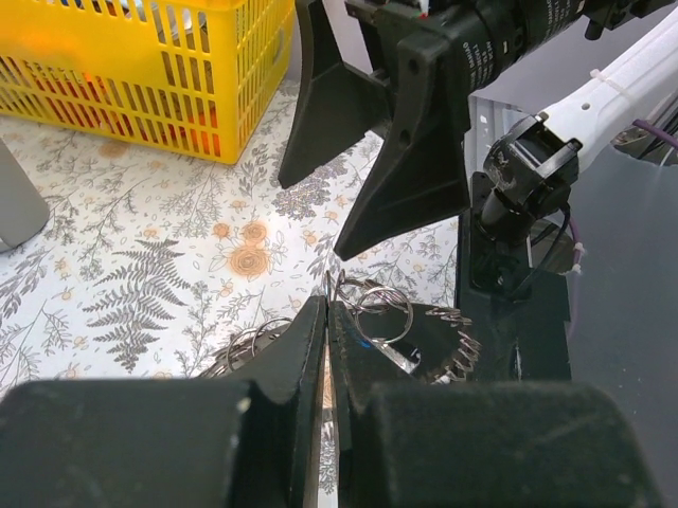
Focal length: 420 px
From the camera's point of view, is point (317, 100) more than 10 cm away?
yes
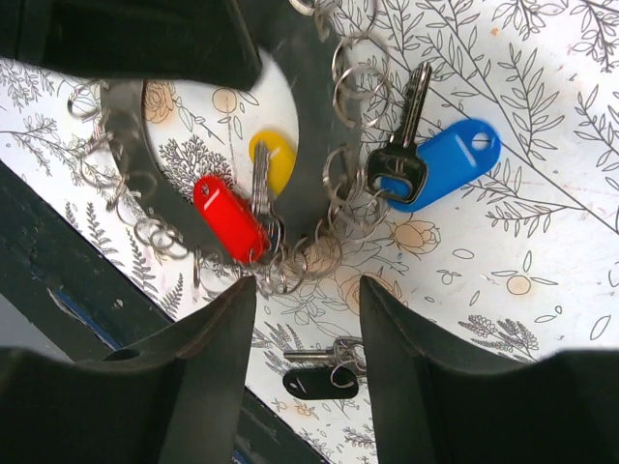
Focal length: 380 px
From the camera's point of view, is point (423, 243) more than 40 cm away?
no
